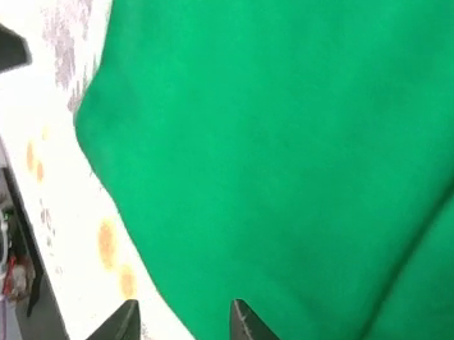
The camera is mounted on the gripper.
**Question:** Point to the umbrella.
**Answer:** I can't tell, because I don't see any umbrella.

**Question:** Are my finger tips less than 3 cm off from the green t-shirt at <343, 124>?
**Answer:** no

